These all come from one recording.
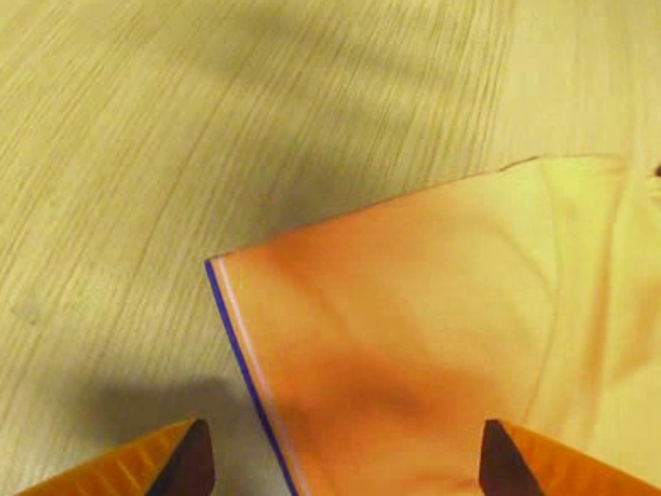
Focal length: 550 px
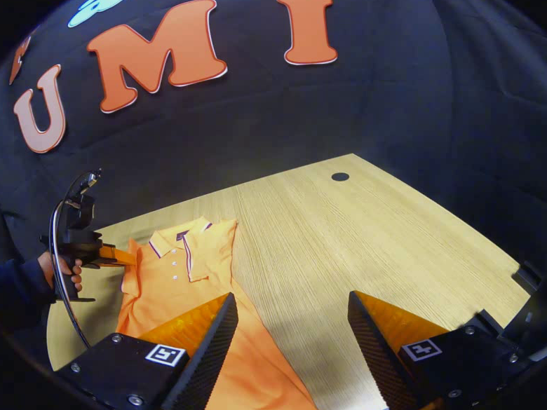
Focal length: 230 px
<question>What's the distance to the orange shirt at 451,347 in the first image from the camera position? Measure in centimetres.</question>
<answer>20.6 centimetres.</answer>
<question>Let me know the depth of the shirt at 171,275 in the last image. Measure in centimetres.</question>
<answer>40.6 centimetres.</answer>
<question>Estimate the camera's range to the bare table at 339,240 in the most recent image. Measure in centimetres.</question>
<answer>43.3 centimetres.</answer>
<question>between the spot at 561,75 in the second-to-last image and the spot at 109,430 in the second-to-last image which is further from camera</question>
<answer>The spot at 561,75 in the second-to-last image.</answer>
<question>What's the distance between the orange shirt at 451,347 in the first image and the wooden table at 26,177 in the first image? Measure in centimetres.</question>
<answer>19.1 centimetres.</answer>
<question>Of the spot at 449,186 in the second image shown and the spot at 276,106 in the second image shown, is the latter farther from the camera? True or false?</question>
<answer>False.</answer>
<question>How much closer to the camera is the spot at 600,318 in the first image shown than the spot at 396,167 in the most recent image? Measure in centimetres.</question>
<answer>56.2 centimetres.</answer>
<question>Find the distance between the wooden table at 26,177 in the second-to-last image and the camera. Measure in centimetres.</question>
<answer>20.2 centimetres.</answer>
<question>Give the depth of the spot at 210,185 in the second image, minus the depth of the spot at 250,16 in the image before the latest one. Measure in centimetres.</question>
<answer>44.9 centimetres.</answer>
